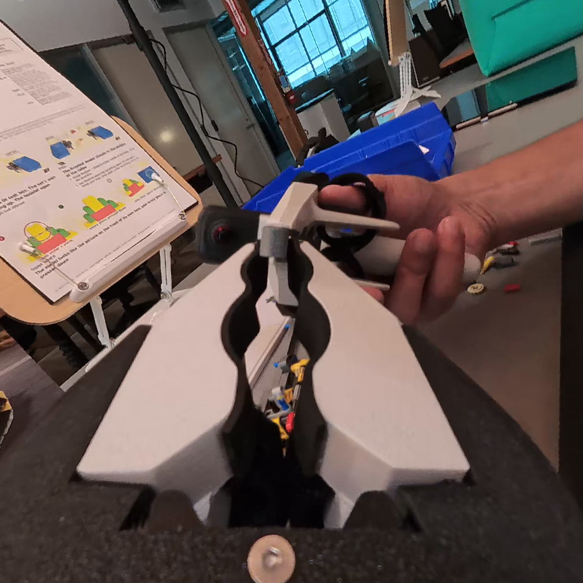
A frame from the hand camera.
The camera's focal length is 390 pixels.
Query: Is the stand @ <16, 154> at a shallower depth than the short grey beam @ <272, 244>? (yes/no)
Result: No.
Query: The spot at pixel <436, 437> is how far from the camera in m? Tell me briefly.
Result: The camera is 0.071m from the spot at pixel <436, 437>.
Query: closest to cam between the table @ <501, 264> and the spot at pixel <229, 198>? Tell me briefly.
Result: The table @ <501, 264> is closer.
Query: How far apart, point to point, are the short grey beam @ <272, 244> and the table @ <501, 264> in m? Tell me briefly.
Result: It comes to 0.295m.
